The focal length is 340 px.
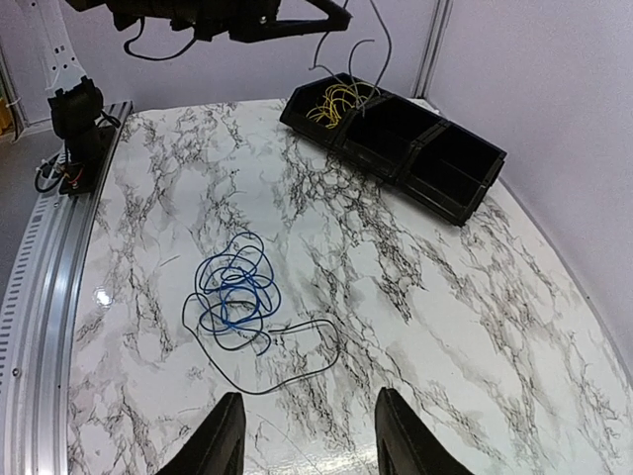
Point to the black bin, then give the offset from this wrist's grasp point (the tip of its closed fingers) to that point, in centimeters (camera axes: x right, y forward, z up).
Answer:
(450, 173), offset (25.5, 48.0, 16.2)

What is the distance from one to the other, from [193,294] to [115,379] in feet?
0.425

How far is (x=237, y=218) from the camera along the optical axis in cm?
45.6

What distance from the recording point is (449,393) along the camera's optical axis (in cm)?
31.4

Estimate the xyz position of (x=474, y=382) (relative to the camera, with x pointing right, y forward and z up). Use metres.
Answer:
(0.183, 0.323, -0.163)

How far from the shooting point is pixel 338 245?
439 millimetres

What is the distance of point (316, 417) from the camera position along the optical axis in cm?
29.3

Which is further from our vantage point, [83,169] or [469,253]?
[83,169]

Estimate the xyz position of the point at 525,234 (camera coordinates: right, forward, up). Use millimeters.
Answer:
(362, 491, 2)

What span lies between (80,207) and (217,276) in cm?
26.8

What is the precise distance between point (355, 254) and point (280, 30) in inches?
11.26

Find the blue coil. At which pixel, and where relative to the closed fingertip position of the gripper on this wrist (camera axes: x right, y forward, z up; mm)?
[231, 292], offset (-88, 284, -13)

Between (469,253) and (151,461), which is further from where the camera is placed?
(469,253)

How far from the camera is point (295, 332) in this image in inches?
13.89

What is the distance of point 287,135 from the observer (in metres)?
0.607

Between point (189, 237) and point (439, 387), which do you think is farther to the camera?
point (189, 237)

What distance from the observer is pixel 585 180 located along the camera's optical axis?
41.9cm

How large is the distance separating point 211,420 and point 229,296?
1.002 feet

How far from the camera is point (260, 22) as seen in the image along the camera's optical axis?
21.9 centimetres
